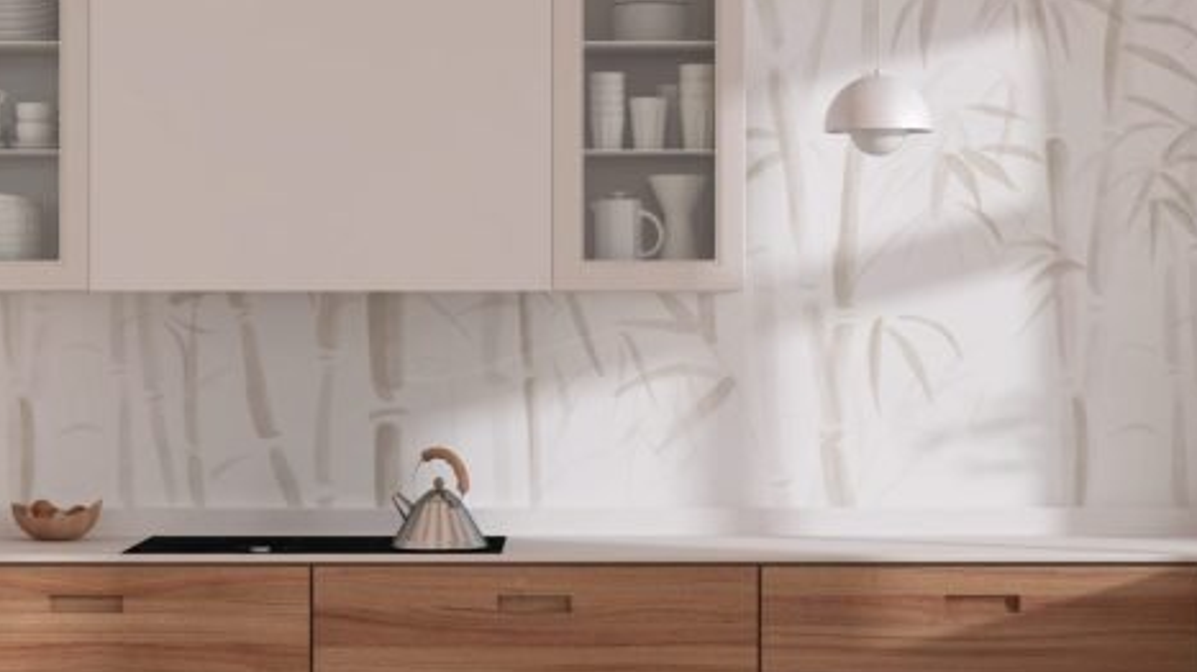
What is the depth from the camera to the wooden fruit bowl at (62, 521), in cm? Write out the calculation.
Opposite edges: (11, 515), (101, 518)
True size across the view ≈ 18.7 cm
Apparent size = √((101 - 11)² + (518 - 515)²) = 90 px
Focal length ≈ 1940 px
Depth = focal length × true size / apparent size = 1940 × 18.7 / 90 = 403.1 cm
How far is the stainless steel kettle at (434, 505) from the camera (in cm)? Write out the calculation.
Opposite edges: (440, 445), (440, 553)
True size across the view ≈ 21.9 cm
Apparent size = 553 - 445 = 108 px
Depth = focal length × true size / apparent size = 1940 × 21.9 / 108 = 393.4 cm
